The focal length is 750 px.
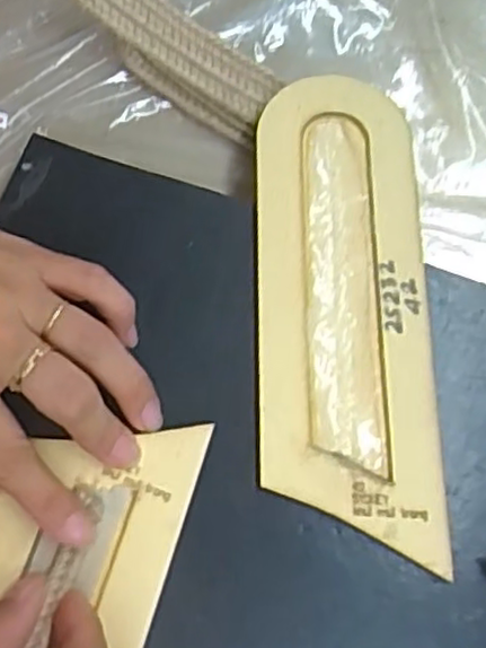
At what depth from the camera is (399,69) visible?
0.37m

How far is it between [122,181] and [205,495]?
136mm

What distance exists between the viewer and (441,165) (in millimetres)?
364

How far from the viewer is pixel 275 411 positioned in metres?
0.31

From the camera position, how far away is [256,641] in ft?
0.97

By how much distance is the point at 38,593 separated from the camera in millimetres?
276

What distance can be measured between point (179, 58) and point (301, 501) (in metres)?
0.20

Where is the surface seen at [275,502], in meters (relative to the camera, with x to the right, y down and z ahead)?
(0.011, 0.066, 0.303)

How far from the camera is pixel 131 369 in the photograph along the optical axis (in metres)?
0.28

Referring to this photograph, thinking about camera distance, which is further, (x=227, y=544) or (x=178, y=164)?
(x=178, y=164)

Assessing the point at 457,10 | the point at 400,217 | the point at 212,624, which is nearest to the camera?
the point at 212,624

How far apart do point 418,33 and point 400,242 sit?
0.423 feet

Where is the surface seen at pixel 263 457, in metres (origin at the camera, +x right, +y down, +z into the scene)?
(0.006, 0.049, 0.303)

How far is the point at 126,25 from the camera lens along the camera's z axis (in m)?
0.34

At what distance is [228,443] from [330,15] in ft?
0.73

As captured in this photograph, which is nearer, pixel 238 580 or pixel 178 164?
pixel 238 580

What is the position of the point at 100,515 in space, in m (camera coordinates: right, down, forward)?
(-0.054, 0.069, 0.290)

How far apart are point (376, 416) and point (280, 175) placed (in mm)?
107

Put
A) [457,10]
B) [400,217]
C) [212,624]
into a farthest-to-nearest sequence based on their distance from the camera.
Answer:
[457,10] > [400,217] > [212,624]

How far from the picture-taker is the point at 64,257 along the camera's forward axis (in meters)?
0.29

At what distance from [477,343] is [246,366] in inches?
3.76

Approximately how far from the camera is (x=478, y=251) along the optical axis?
0.35 metres

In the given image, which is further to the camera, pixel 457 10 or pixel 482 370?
pixel 457 10
